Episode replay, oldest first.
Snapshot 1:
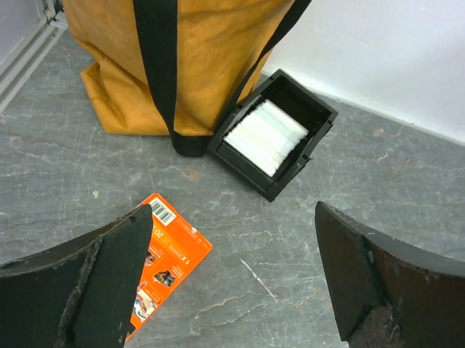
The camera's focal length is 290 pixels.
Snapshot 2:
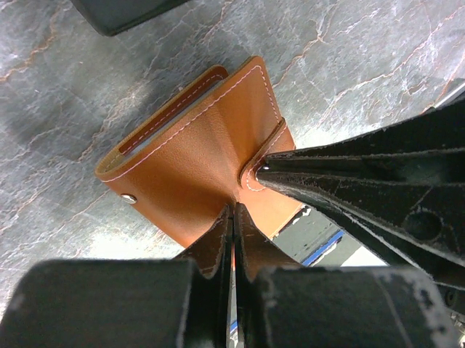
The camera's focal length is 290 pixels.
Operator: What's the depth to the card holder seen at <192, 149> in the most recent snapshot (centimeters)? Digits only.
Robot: 12.0
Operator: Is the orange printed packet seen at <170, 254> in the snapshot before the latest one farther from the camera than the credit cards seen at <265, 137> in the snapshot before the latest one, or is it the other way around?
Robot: credit cards
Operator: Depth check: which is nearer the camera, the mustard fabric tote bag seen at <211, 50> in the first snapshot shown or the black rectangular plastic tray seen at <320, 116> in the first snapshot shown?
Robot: mustard fabric tote bag
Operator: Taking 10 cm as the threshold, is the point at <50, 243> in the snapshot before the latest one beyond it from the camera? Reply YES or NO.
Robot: YES
